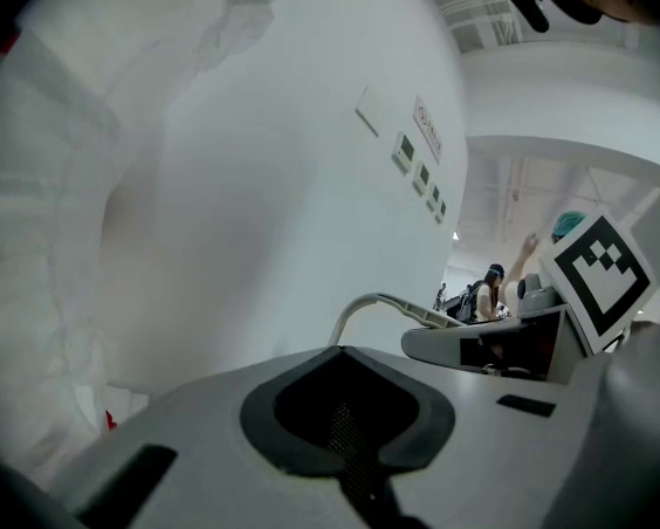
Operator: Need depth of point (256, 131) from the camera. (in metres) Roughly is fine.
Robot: It's 0.20 m away.
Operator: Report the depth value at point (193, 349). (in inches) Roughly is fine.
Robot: Somewhere near 8 in.
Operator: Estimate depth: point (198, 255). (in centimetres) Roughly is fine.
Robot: Roughly 20 cm from the viewpoint.
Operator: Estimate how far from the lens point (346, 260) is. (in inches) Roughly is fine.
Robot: About 15 in.
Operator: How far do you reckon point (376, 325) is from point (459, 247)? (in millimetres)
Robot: Close to 6002 mm.
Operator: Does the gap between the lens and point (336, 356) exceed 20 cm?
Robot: No.
